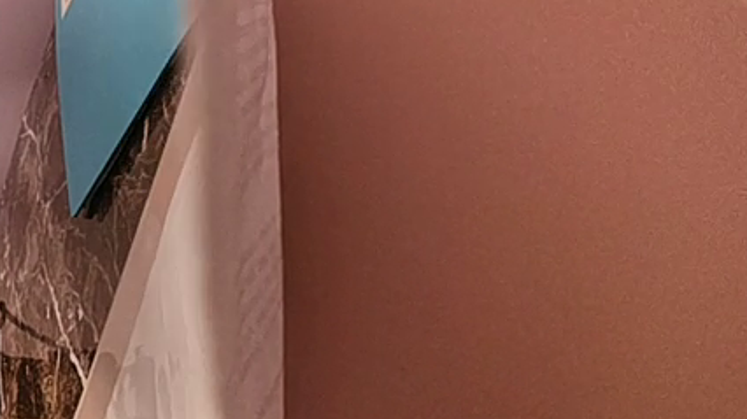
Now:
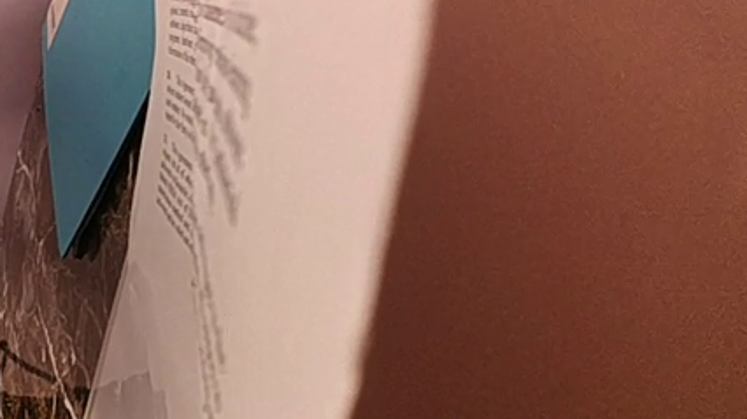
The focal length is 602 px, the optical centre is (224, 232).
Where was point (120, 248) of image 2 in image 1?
[133, 208]
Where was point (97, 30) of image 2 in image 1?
[114, 1]
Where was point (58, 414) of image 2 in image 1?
[63, 368]
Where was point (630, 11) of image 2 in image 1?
[611, 18]
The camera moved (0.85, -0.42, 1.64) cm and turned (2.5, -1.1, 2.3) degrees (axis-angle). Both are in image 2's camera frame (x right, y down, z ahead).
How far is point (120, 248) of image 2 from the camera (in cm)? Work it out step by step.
Same point in image 1: (133, 208)
Lens distortion: small
With the camera's turn undone = (133, 208) rotated by (-2.5, 1.1, -2.3) degrees = (144, 238)
Disparity in x = 144 - 120 = 24 px
Pixels from centre = 144 - 224 = -80 px
Depth = (focal length * move right - pixels from centre * move ahead) / disparity = (602 * 0.85 - (-80) * 1.64) / 24 = (511.7 - (-131.2)) / 24 = 642.9 / 24 = 26.8 cm
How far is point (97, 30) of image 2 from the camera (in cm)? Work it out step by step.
Same point in image 1: (114, 1)
Lens distortion: too large to triangulate
Estimated depth ≈ 31.8 cm
